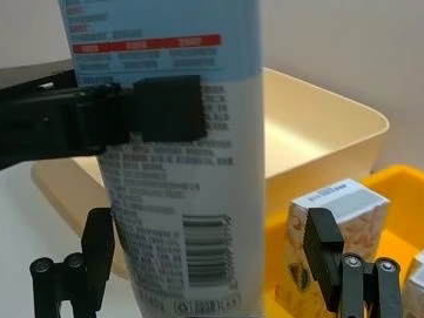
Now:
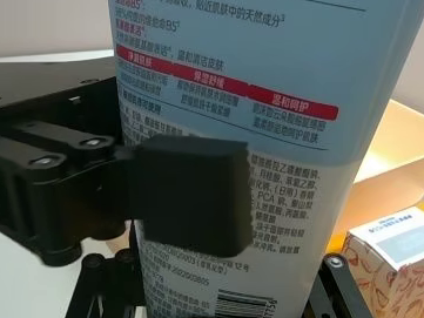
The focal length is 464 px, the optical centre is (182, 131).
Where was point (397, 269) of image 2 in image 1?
hidden
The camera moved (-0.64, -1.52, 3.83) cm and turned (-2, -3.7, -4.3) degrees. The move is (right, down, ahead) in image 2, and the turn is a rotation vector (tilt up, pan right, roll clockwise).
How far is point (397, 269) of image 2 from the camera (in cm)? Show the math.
Match in image 1: hidden, so can't triangulate
Estimated depth ~ 23.3 cm
